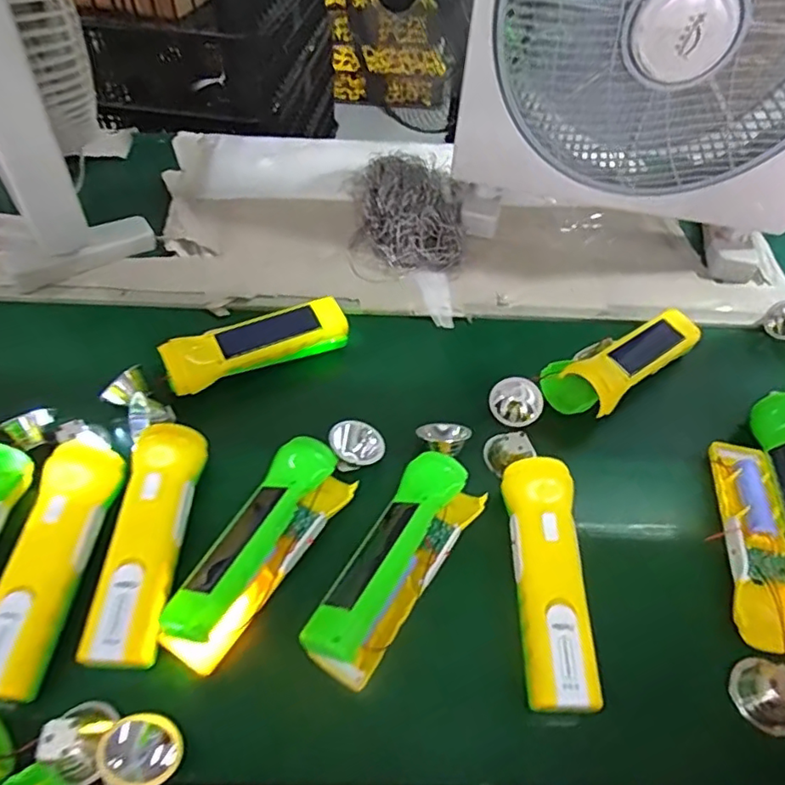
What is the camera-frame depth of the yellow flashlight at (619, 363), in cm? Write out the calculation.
Opposite edges: (546, 402), (701, 332)
True span across the line of sight ≈ 15.7 cm
Span in the image = √((701 − 546)² + (402 − 332)²) = 170 px
Focal length ≈ 580 px
Distance = focal length × true span / span in the image = 580 × 15.7 / 170 = 53.6 cm
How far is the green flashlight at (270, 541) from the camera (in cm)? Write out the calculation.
Opposite edges: (332, 452), (171, 654)
True span across the line of sight ≈ 18.1 cm
Span in the image = √((332 − 171)² + (654 − 452)²) = 258 px
Distance = focal length × true span / span in the image = 580 × 18.1 / 258 = 40.7 cm
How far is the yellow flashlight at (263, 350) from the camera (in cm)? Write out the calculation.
Opposite edges: (165, 372), (345, 315)
True span across the line of sight ≈ 17.1 cm
Span in the image = √((345 − 165)² + (372 − 315)²) = 189 px
Distance = focal length × true span / span in the image = 580 × 17.1 / 189 = 52.5 cm
